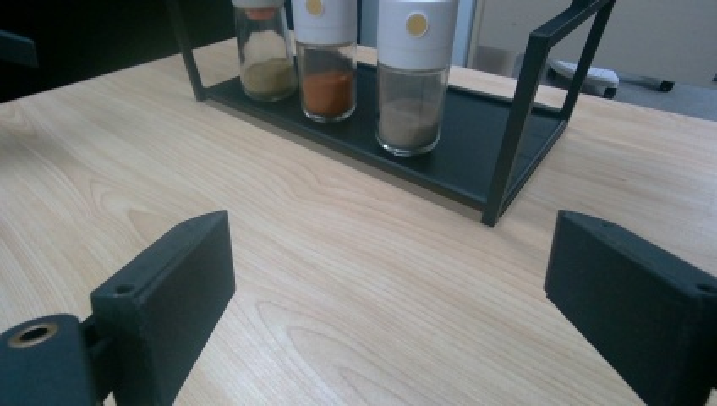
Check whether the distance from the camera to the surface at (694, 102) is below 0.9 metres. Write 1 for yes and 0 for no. 0
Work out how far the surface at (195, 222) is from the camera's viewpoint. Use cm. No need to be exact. 9 centimetres
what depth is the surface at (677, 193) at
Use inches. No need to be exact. 13 inches
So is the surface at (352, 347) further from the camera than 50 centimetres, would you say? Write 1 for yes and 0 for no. 0
